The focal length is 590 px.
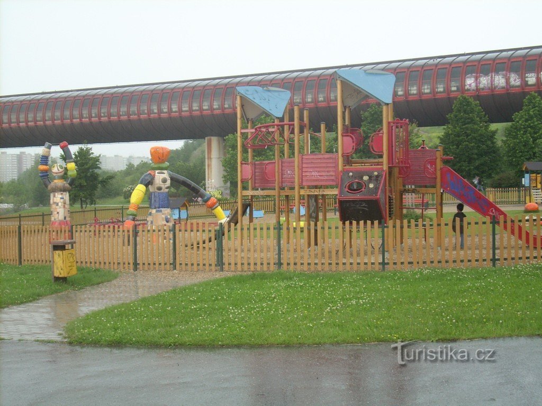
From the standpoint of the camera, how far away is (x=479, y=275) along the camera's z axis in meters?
11.7

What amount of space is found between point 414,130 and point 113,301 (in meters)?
37.5

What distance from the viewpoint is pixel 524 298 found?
9.60 meters

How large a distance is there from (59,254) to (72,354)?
5608 mm

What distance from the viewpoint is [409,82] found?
42.2 metres

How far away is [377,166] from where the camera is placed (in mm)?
16688

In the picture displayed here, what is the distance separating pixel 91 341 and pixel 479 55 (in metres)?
39.4

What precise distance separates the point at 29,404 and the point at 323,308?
15.9ft

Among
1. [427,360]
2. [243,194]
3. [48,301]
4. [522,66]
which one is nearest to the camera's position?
[427,360]

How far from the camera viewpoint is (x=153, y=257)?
15.0 metres

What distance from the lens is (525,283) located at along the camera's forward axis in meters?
10.9

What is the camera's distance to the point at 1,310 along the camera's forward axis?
10.8 m

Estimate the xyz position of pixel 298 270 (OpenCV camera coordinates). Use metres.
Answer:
(0.63, 1.56, 13.65)

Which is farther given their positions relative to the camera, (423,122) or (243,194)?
(423,122)

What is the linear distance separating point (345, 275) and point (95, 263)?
6.92 meters

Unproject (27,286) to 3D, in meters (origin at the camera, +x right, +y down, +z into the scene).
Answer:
(-5.27, 1.80, 12.72)

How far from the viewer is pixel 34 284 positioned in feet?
42.2

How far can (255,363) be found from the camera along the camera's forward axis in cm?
710

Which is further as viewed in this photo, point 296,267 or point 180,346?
point 296,267

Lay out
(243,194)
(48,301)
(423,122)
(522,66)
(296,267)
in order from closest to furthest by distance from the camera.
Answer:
(48,301), (296,267), (243,194), (522,66), (423,122)

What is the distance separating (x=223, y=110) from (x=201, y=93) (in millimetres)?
2790

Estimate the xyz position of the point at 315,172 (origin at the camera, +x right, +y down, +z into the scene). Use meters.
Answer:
(1.25, -0.87, 16.61)

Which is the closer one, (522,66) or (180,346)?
(180,346)
